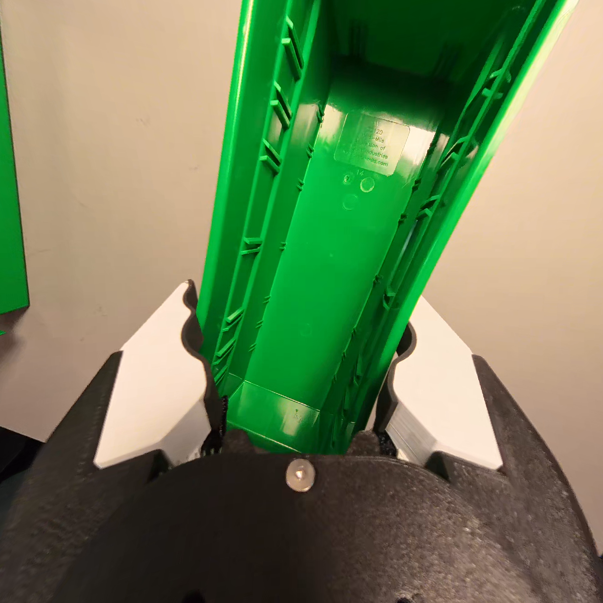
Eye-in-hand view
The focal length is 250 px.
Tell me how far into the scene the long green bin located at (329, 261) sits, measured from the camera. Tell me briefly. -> Measured from the camera, the long green bin located at (329, 261) is 7.3 in away.
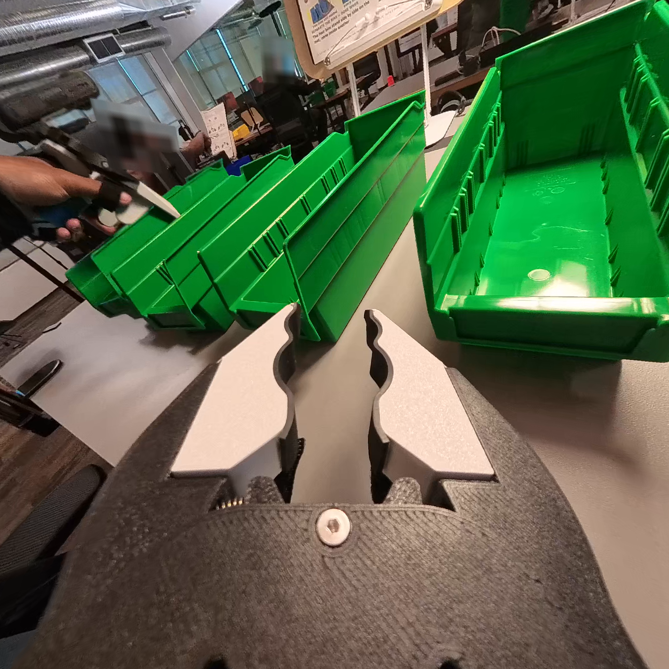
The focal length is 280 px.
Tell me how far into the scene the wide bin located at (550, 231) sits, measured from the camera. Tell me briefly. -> Measured from the camera, the wide bin located at (550, 231) is 9.0 in away.
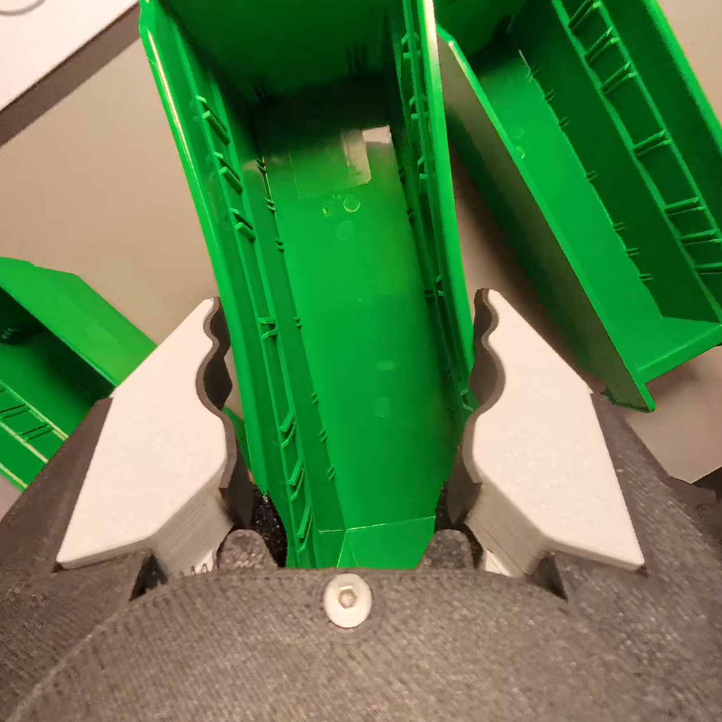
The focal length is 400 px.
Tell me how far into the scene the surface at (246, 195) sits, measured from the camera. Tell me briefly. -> Measured from the camera, the surface at (246, 195) is 6.9 in away.
